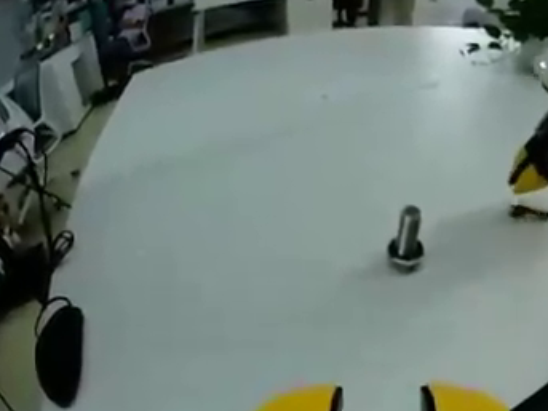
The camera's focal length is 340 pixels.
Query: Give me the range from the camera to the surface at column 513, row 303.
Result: The surface at column 513, row 303 sits 25.3 cm from the camera.
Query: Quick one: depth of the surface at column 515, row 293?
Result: The surface at column 515, row 293 lies at roughly 26.0 cm from the camera.
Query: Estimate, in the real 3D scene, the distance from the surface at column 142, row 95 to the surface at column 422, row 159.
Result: The surface at column 422, row 159 lies at a distance from the surface at column 142, row 95 of about 74.2 cm.
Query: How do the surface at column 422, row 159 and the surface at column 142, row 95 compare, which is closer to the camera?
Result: Looking at the surface at column 422, row 159 and the surface at column 142, row 95, the camera sits closer to the surface at column 422, row 159.
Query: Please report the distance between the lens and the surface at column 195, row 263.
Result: The distance from the camera to the surface at column 195, row 263 is 36.8 cm.
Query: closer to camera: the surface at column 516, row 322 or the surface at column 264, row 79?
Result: For the surface at column 516, row 322 versus the surface at column 264, row 79, closer to the camera is the surface at column 516, row 322.
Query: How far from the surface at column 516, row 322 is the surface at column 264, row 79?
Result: The surface at column 264, row 79 and the surface at column 516, row 322 sit about 70.4 cm from each other.
